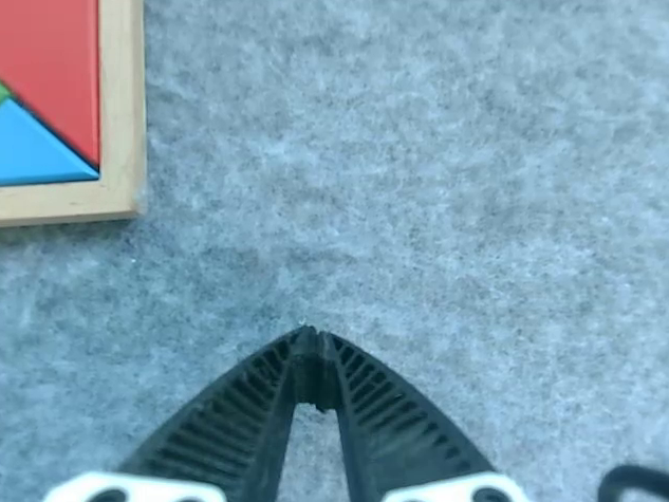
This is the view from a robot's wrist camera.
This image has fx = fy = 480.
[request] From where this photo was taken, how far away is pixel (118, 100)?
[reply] 13 centimetres.
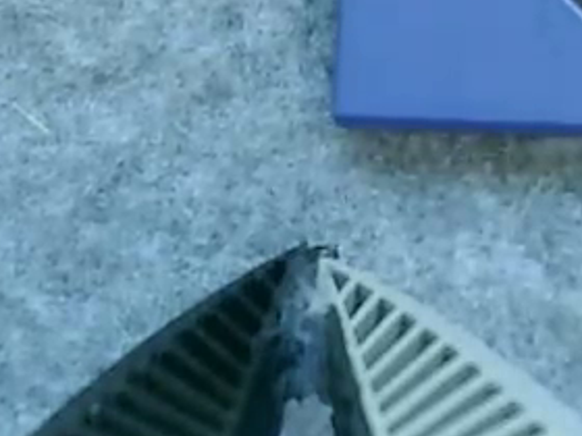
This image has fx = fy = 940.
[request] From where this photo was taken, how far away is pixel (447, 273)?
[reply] 13 centimetres.
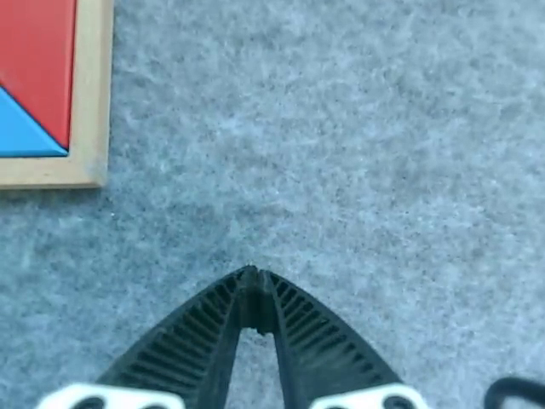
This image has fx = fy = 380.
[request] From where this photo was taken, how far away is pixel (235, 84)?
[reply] 14 centimetres.
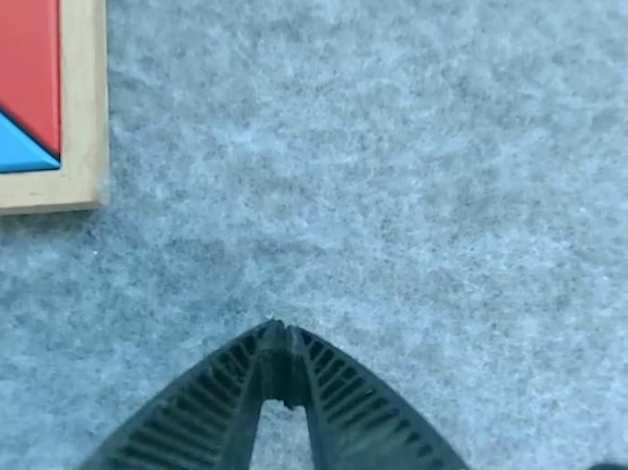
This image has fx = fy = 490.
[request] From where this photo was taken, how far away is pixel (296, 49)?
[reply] 14 centimetres.
